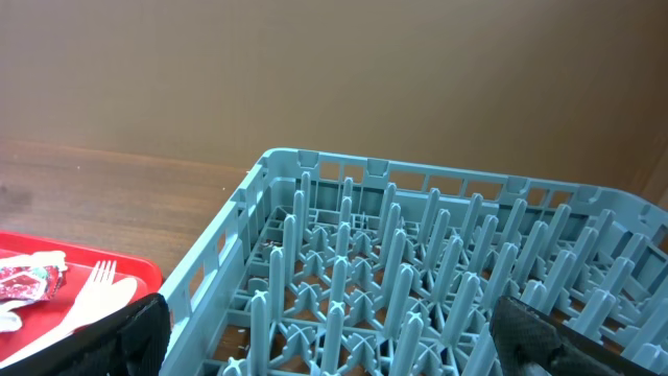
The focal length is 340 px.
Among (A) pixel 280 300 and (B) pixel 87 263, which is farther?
(B) pixel 87 263

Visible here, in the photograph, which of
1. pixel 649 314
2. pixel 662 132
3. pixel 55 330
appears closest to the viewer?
pixel 55 330

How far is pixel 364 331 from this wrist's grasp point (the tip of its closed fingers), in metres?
0.236

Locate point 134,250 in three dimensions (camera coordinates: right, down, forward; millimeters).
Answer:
(-232, 74, 396)

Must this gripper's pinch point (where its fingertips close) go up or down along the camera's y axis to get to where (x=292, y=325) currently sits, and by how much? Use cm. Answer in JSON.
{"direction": "down", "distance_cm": 8.1}

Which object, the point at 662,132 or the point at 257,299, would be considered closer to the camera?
the point at 257,299

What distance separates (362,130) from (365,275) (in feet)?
0.946

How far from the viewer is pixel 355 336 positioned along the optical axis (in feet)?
0.962

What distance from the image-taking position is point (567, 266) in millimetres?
383

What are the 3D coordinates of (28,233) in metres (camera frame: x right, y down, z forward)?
(-0.365, 0.056, 0.405)

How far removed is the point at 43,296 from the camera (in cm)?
30.7

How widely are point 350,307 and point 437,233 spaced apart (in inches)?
5.72

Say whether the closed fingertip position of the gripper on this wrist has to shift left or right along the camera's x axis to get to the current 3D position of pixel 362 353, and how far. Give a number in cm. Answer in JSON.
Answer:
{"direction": "right", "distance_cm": 2.7}

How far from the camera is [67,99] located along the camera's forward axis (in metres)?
0.615

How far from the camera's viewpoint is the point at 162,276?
1.190 ft

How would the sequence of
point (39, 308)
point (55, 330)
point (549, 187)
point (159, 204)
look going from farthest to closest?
point (159, 204)
point (549, 187)
point (39, 308)
point (55, 330)

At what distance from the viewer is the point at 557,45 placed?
499 mm

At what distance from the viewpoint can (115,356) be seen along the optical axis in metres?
0.072

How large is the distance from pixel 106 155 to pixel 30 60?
200mm

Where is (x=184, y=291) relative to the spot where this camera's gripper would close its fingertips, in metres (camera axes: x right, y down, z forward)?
(-0.098, 0.035, 0.131)

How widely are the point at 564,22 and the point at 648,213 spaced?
0.286 metres

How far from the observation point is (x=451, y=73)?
532mm

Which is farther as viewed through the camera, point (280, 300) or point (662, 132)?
point (662, 132)

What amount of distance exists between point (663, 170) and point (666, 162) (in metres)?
0.014

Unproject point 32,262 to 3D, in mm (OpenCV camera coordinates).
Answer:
(-287, 73, 323)

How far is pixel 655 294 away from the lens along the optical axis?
1.179 ft

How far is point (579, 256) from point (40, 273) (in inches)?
24.07
